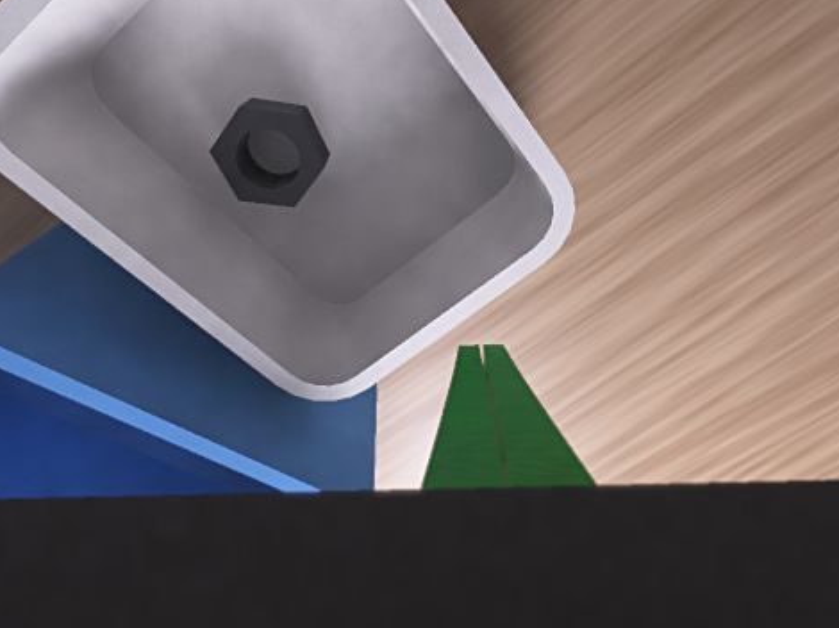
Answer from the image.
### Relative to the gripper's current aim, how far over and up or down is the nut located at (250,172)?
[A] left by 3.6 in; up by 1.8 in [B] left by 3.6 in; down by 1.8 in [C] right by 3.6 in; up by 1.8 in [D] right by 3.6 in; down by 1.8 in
A

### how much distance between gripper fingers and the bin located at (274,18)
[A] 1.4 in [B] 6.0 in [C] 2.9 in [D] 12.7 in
B

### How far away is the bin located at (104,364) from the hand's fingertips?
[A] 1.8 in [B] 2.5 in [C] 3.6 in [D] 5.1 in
D

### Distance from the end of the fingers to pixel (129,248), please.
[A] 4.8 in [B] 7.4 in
A

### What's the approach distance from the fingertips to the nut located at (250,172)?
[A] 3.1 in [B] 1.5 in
A

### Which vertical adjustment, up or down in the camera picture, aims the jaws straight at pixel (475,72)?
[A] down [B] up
B

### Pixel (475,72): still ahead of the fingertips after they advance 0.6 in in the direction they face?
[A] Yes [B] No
A

